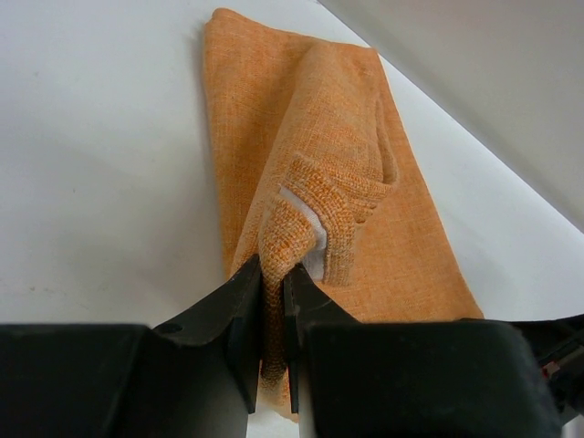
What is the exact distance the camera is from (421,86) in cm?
54.2

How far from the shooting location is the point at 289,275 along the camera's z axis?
12.0cm

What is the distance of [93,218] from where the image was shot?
0.813 feet

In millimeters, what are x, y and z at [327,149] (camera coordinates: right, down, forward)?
(19, -44, 212)

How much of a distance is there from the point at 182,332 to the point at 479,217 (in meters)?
0.499

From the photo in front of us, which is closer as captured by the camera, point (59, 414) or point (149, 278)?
point (59, 414)

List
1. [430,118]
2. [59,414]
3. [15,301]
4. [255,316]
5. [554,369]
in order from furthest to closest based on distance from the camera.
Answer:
[430,118] → [554,369] → [15,301] → [255,316] → [59,414]

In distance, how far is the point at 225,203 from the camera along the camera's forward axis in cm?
29.4

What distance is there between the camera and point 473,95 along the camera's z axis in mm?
543

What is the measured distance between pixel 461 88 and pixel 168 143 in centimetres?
45.6

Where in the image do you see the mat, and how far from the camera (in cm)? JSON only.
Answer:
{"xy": [310, 137], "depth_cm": 21.0}

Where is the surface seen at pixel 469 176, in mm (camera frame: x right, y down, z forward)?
(252, -69, 512)

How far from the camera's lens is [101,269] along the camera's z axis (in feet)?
0.784

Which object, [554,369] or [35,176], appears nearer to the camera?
[35,176]

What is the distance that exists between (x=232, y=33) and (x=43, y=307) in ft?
0.987

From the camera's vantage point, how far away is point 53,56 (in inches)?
10.85

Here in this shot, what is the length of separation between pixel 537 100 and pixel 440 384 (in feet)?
2.046

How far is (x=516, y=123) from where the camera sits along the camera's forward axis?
0.553 metres
